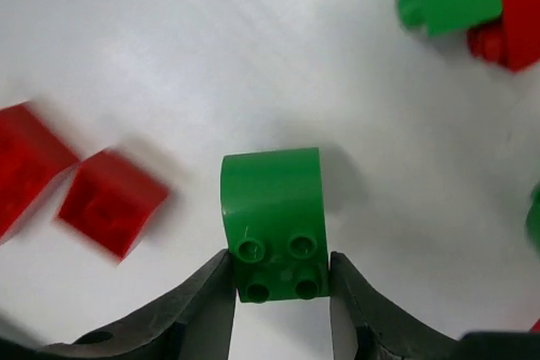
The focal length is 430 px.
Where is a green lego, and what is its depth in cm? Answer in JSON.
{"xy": [271, 190], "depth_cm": 12.9}
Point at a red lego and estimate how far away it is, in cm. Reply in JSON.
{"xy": [14, 156], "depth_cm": 16.2}
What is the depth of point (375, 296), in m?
0.10
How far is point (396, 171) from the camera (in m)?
0.16
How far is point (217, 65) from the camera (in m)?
0.15
